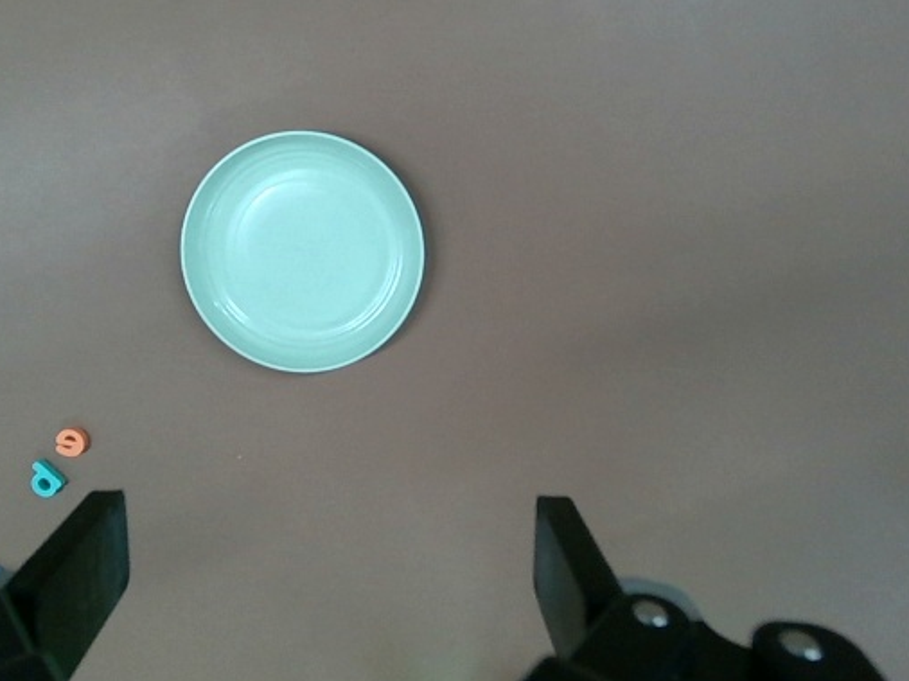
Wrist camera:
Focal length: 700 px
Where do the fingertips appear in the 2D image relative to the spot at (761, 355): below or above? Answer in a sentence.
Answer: In the 2D image, the fingertips are below the spot at (761, 355).
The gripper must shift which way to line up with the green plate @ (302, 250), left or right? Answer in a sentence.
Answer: From the hand's current position, the green plate @ (302, 250) is to the left.
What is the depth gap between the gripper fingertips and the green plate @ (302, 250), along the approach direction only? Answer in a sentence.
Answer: The axial distance from the jaws to the green plate @ (302, 250) is 0.430 m.
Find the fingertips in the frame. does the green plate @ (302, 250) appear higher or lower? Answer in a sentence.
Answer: The green plate @ (302, 250) is higher in the frame.
